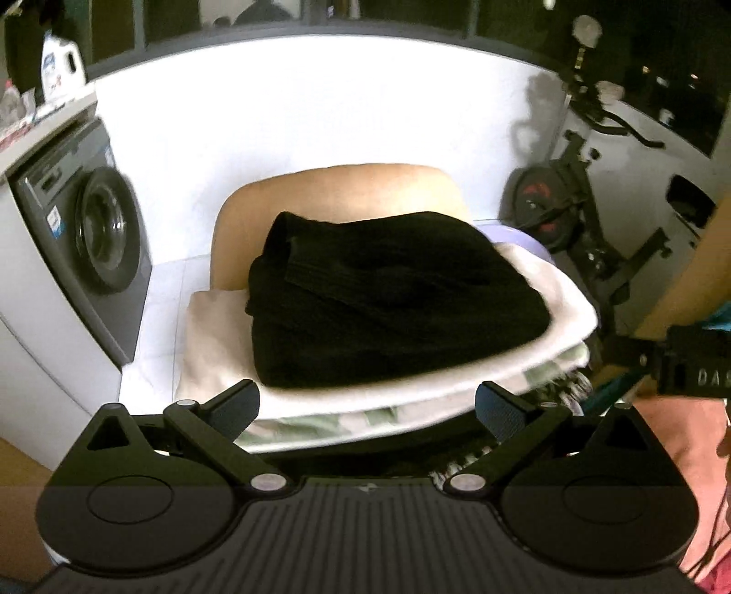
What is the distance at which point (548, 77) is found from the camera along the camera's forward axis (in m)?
1.24

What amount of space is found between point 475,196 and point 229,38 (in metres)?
1.45

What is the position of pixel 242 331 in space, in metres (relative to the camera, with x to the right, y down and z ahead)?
(-0.116, 0.024, 0.295)

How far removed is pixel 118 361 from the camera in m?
1.01

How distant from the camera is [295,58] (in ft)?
3.57

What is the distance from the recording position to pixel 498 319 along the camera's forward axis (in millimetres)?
281

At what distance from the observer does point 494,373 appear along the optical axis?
11.25 inches

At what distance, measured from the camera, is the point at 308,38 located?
103.2 centimetres

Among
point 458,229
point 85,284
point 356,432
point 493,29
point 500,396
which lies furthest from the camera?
point 493,29

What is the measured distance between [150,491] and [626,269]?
4.687 feet

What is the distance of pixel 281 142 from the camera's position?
1.33 metres

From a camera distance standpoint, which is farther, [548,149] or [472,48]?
[548,149]

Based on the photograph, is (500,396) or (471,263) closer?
(500,396)

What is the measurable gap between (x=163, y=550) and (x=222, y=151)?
156.0 centimetres

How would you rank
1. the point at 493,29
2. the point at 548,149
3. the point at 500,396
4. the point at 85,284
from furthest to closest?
the point at 548,149
the point at 493,29
the point at 85,284
the point at 500,396

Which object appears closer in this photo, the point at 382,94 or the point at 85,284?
the point at 85,284

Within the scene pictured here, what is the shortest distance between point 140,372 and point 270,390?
113.3 cm

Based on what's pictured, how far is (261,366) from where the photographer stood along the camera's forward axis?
0.26 m

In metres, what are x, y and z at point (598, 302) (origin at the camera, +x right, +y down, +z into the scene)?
(0.955, -0.011, 1.187)

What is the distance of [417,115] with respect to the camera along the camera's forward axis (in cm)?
135.1

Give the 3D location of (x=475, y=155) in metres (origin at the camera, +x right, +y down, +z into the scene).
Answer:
(0.535, -0.752, 1.534)

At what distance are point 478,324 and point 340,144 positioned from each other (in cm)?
135.4

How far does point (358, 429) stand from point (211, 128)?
1.43 m
